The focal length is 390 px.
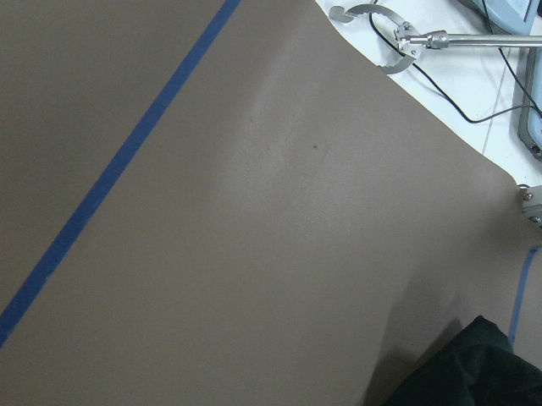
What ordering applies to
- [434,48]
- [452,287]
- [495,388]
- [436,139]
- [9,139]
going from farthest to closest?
[434,48] → [436,139] → [452,287] → [495,388] → [9,139]

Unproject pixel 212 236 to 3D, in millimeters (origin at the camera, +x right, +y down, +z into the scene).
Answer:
(-42, 22, 282)

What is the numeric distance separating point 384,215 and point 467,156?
5.36 inches

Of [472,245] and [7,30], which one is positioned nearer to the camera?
[7,30]

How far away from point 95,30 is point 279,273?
0.217 metres

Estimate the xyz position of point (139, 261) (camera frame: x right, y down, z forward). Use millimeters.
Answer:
(-86, 37, 258)

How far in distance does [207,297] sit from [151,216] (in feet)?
0.223

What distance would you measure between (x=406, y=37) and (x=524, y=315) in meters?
0.374

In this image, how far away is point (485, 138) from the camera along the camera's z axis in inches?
23.88

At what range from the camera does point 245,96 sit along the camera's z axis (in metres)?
0.314

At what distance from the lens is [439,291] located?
36.6cm

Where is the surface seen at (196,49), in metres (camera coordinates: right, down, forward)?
(-0.058, -0.120, 0.303)

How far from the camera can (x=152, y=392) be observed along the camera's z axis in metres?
0.247

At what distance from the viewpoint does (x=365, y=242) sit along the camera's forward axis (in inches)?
13.37

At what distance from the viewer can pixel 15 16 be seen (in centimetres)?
25.2

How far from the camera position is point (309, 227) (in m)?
0.319

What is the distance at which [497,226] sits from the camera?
1.369ft

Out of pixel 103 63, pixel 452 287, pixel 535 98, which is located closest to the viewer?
pixel 103 63

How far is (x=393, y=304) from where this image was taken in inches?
13.41

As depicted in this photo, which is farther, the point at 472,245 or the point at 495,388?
the point at 472,245

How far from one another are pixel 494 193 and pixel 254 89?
286 millimetres

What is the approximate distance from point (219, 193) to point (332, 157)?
0.357ft
